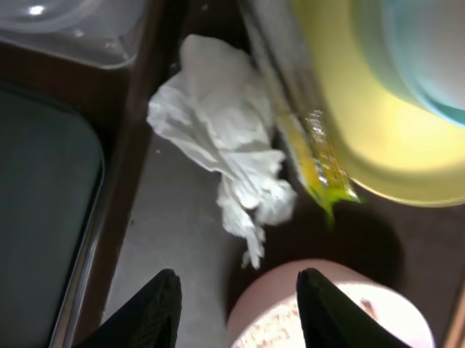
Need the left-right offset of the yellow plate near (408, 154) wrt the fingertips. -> Should be 10.3 centimetres right.
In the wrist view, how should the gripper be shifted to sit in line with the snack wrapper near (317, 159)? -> Go 3.7 centimetres right and 1.7 centimetres up.
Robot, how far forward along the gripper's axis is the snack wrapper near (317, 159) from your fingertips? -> 5.8 centimetres from the fingertips.
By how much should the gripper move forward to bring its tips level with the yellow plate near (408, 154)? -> 10.1 centimetres ahead.
